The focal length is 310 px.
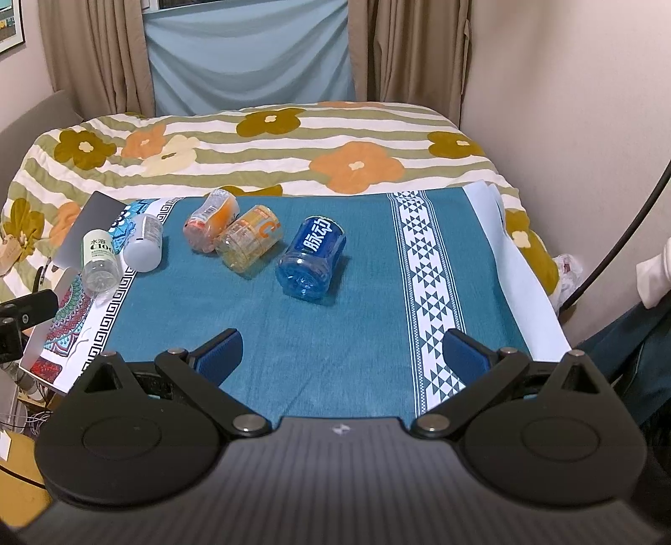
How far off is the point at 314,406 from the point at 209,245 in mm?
259

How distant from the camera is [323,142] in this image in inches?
39.56

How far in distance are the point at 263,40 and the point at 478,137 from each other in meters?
1.129

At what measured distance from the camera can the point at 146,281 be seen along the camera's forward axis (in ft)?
1.274

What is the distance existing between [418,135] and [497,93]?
38.5 centimetres

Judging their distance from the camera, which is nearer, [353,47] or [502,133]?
[502,133]

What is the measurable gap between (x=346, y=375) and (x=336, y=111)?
1.109 m

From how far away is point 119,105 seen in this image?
121.1 centimetres

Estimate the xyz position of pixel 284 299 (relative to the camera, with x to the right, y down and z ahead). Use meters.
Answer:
(-0.067, 0.051, 0.370)

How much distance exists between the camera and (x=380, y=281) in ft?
1.273

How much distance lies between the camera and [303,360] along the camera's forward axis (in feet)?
1.037

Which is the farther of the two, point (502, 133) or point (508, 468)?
point (502, 133)

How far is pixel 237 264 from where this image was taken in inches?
15.04

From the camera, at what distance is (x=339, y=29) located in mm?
1243

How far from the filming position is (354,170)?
2.937 feet

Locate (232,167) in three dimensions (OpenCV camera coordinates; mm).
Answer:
(-342, -288, 928)

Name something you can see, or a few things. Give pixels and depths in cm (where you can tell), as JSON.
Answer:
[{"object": "orange cup", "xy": [212, 227], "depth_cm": 39.9}, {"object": "white patterned band", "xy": [424, 273]}, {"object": "blue cup", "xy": [311, 262], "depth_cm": 33.3}, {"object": "yellow cup", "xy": [250, 241], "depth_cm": 37.4}]

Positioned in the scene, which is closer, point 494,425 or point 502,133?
point 494,425
